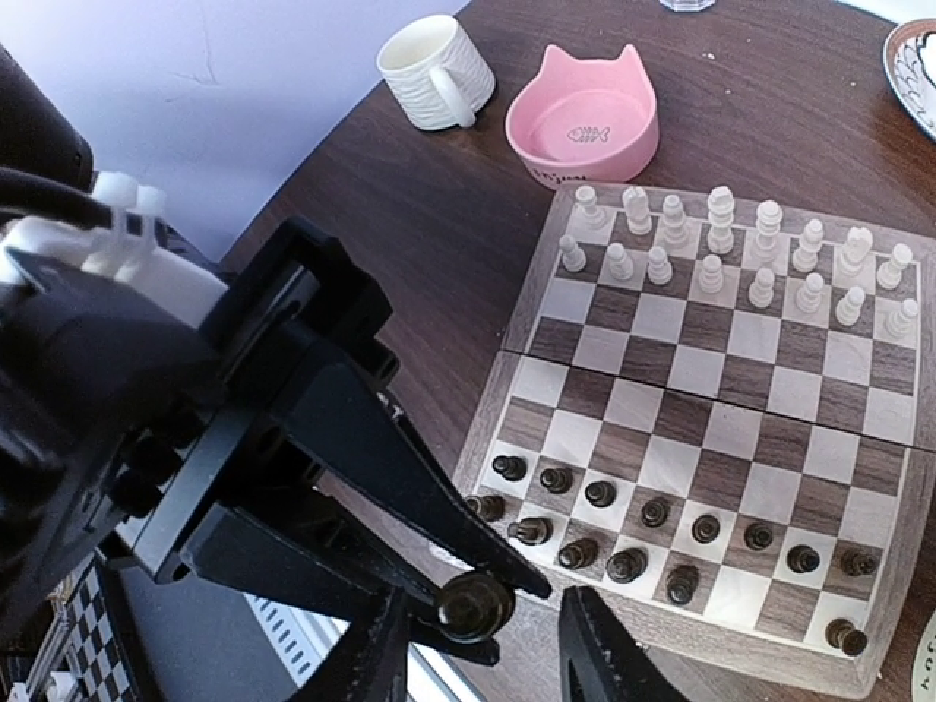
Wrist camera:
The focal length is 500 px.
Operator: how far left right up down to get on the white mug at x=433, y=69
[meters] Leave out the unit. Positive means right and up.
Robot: [-0.041, 0.156]
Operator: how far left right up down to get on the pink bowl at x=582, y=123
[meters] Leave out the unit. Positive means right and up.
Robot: [0.090, 0.106]
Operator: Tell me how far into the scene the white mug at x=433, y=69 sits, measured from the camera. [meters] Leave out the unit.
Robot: 0.402
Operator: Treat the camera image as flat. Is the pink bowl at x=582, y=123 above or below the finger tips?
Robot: above
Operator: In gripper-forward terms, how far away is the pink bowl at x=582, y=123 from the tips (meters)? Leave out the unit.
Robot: 0.376
